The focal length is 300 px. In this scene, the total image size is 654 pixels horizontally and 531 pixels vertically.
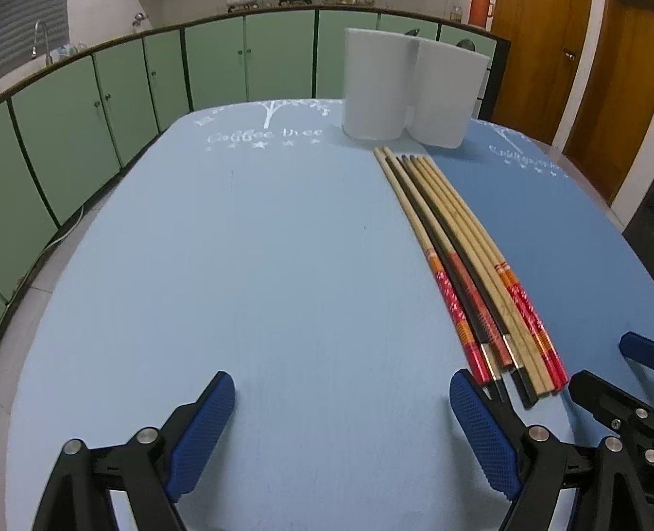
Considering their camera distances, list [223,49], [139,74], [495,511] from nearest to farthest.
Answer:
[495,511], [139,74], [223,49]

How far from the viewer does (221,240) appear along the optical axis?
18.5 cm

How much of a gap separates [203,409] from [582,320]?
0.739ft

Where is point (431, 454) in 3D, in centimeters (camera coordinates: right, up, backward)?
(4.3, -7.7, -9.9)

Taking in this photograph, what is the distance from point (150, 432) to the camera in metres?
0.066

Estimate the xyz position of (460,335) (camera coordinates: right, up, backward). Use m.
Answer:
(0.068, -0.035, -0.137)

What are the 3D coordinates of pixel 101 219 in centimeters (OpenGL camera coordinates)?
(-20.1, 4.6, -20.7)

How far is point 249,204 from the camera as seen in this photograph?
0.694 feet

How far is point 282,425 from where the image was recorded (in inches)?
4.29

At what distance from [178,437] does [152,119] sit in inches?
77.84

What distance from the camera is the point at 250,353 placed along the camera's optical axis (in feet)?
0.433

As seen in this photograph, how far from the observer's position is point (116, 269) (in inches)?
6.56

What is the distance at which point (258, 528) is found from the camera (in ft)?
0.254

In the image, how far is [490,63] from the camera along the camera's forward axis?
53.06 inches

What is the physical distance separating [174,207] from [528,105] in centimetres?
284.7

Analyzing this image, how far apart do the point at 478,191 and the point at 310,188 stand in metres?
0.151

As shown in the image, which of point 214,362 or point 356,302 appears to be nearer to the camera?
point 214,362

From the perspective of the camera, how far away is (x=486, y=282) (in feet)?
0.523

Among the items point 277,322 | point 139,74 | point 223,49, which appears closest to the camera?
point 277,322

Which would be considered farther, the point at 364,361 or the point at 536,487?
the point at 364,361

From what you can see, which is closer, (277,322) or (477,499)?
(477,499)

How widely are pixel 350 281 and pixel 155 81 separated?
1985mm

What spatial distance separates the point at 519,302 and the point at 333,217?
0.133 m
